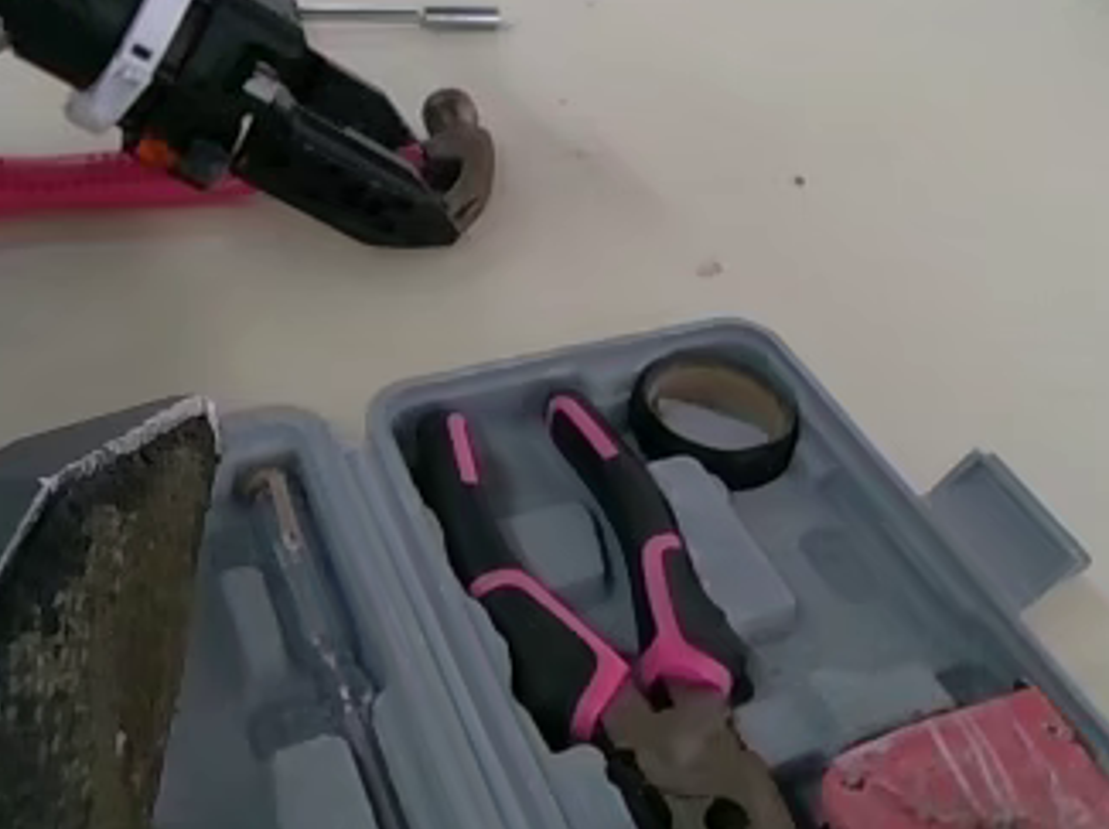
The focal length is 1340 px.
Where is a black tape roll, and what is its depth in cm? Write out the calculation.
Position in the image: (711, 383)
Opposite edges: (635, 386), (795, 446)
Apparent span = √((795 - 635)² + (446 - 386)²) = 171 px
True span ≈ 4.3 cm
Depth = focal length · true span / apparent span = 1340 · 4.3 / 171 = 33.7 cm
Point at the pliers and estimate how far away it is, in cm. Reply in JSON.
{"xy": [711, 817], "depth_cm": 25.5}
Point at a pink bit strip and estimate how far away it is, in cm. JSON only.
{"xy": [612, 673], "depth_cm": 27.1}
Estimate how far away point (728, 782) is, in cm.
25.6
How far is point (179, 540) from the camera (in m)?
0.09
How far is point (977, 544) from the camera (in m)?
0.31
